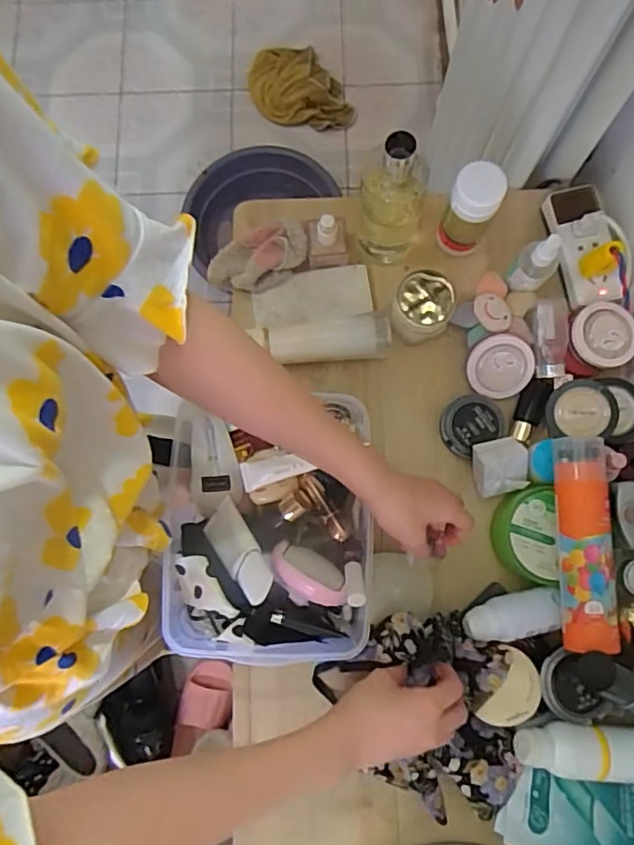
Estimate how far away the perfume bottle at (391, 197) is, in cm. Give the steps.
Edges: (402, 130), (380, 263)
Real size: about 14.3 cm
Size in the image = sqrt((402 - 380)^2 + (263 - 130)^2) = 135 px
Focal length: about 590 px
Depth = focal length * real size / size in the image = 590 * 14.3 / 135 = 62.5 cm
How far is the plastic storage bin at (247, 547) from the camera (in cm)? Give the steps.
Edges: (184, 402), (184, 657)
Real size: about 26.3 cm
Size in the image = 657 - 402 = 255 px
Depth = focal length * real size / size in the image = 590 * 26.3 / 255 = 60.9 cm
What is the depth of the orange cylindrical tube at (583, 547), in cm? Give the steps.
Edges: (579, 439), (592, 651)
Real size: about 20.7 cm
Size in the image = sqrt((592 - 579)^2 + (651 - 439)^2) = 212 px
Depth = focal length * real size / size in the image = 590 * 20.7 / 212 = 57.6 cm
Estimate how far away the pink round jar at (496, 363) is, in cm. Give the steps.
Edges: (465, 367), (535, 367)
Real size: about 7.7 cm
Size in the image = 535 - 465 = 70 px
Depth = focal length * real size / size in the image = 590 * 7.7 / 70 = 64.9 cm
